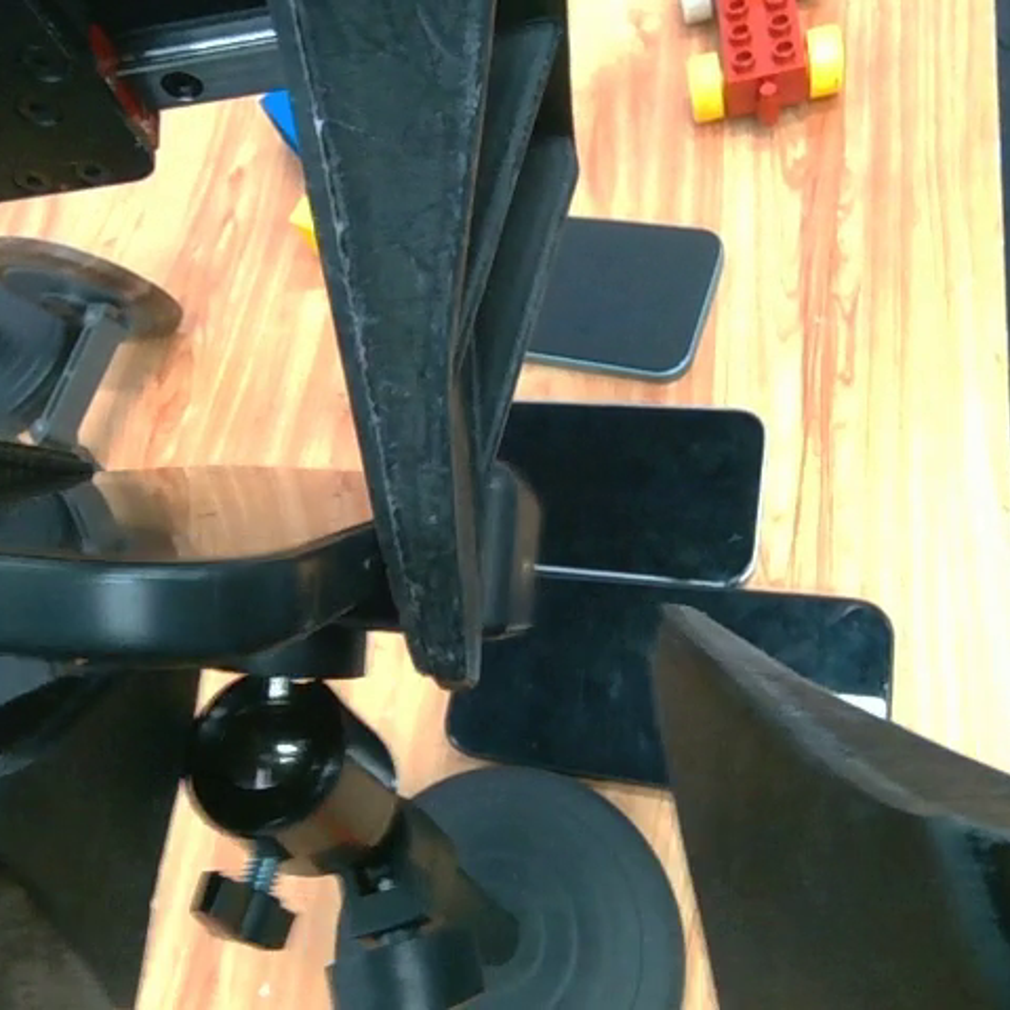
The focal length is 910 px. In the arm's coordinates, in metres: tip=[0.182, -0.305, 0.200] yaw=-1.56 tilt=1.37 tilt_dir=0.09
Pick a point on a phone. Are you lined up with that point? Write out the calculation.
Phone: at (632, 283)
Going straight down, the gripper lands at: (637, 796)
Gap right in the picture ≈ 0.019 m
Gap up in the picture ≈ 0.205 m
Picture right, in the arm's axes = (cos(yaw), sin(yaw)) = (cos(-1.56), sin(-1.56)) = (0.011, -1.000)
Picture up, in the arm's axes = (-sin(yaw), cos(yaw)) = (1.000, 0.011)
Move = gap right × picture right + gap up × picture up = 0.019 × (0.011, -1.000) + 0.205 × (1.000, 0.011) = (0.205, -0.017) m
Goal = tip + move = (0.182, -0.305) + (0.205, -0.017) = (0.387, -0.322) m
Length of the move = √(0.205² + (-0.017)²) = 0.206 m
Lined up (within 0.02 m)? 0.206 ≥ 0.02, so no
